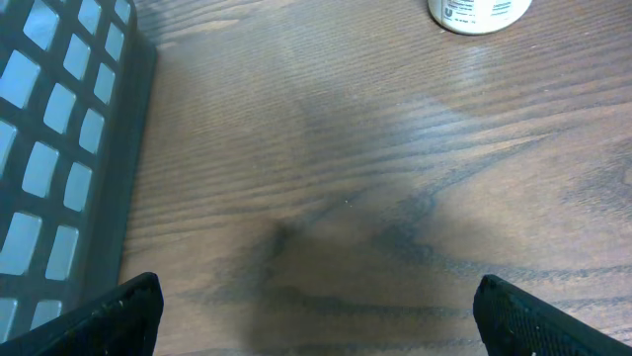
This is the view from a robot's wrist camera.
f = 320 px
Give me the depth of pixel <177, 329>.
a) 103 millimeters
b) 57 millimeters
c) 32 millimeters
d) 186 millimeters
d
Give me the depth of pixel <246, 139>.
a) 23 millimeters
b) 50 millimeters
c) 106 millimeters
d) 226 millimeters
d
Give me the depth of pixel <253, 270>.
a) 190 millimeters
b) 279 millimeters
a
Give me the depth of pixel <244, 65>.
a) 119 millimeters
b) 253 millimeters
b
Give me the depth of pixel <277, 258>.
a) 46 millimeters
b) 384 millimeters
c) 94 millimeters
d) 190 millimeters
d
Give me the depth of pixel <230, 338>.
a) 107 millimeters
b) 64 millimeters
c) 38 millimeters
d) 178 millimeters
d
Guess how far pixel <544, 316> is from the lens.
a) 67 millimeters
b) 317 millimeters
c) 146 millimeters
a
